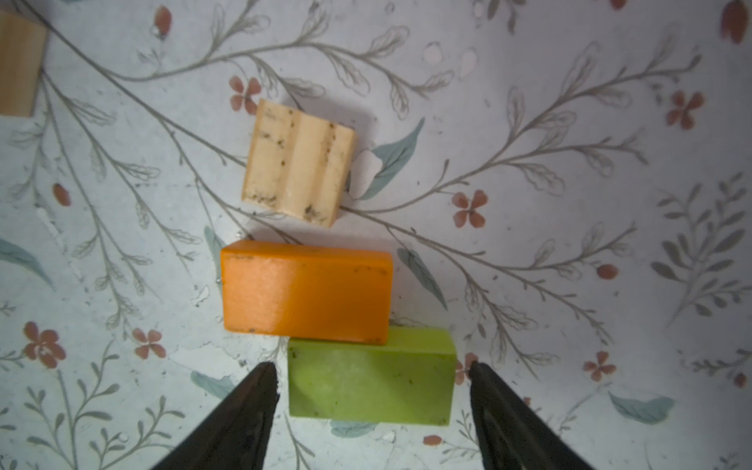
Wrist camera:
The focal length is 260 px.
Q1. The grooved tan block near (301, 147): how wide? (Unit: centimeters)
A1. ~3.0 cm

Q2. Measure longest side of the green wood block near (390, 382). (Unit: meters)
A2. ~0.059 m

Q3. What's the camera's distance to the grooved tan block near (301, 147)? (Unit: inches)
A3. ~3.1 in

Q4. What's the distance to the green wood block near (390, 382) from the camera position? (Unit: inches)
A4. ~3.7 in

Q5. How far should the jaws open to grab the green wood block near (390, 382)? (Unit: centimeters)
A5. ~2.9 cm

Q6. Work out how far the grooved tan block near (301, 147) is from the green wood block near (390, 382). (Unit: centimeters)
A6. ~8.1 cm

